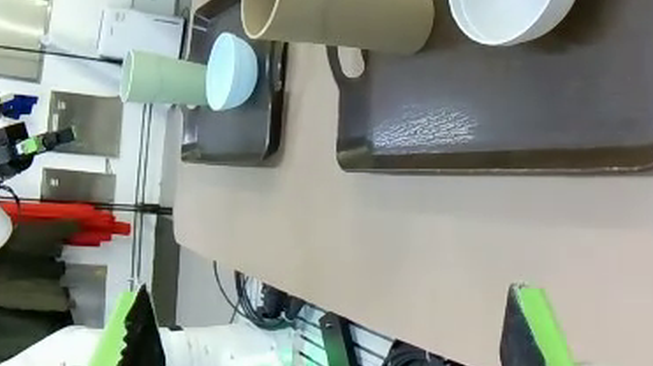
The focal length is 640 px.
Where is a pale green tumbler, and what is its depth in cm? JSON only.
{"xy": [155, 78], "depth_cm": 98.7}
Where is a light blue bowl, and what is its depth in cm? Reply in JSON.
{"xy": [233, 62], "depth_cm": 87.4}
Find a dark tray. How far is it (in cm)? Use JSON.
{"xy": [585, 97], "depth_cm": 41.9}
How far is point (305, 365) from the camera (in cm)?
101.7
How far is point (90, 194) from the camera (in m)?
4.166
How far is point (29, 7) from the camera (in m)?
3.957
